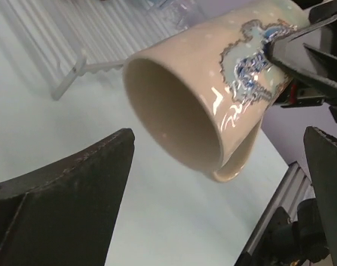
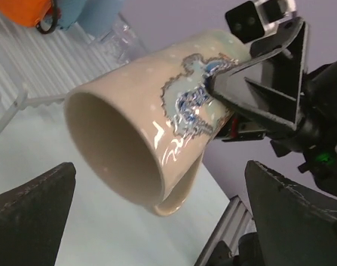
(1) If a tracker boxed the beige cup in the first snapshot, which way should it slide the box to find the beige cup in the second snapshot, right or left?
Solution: left
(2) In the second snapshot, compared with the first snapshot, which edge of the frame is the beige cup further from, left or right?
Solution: right
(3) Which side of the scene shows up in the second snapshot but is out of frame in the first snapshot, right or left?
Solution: right
